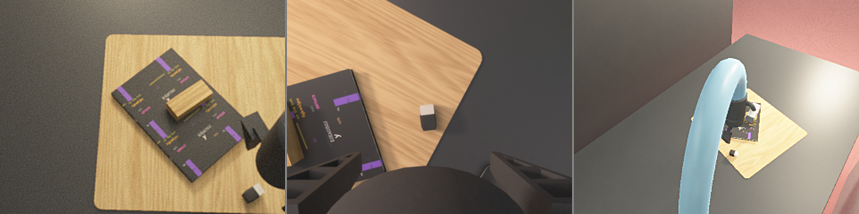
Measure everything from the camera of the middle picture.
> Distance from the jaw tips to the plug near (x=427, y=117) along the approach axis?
9.9 cm
